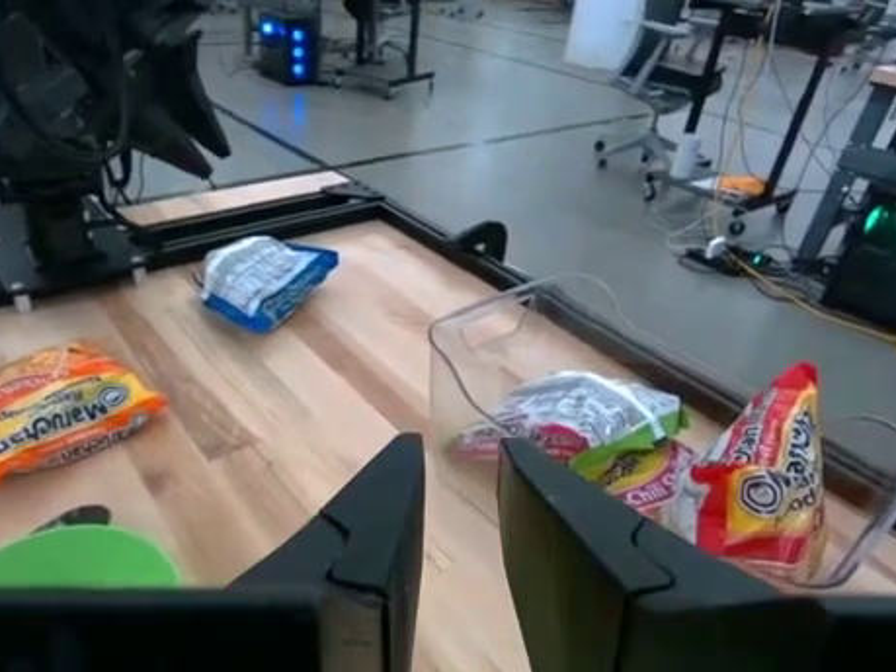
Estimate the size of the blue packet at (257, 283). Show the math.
Physical span ≈ 9.5 cm
Edge pixels: (205, 272), (308, 294)
Span in the image = sqrt((308 - 205)^2 + (294 - 272)^2) = 105 px
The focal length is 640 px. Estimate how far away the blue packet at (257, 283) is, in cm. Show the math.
Distance = focal length * physical span / span in the image = 640 * 9.5 / 105 = 57.9 cm
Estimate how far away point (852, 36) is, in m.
2.745
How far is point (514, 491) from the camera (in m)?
0.093
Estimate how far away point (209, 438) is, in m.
0.461
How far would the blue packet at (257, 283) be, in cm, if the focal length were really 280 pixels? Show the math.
Distance = focal length * physical span / span in the image = 280 * 9.5 / 105 = 25.3 cm
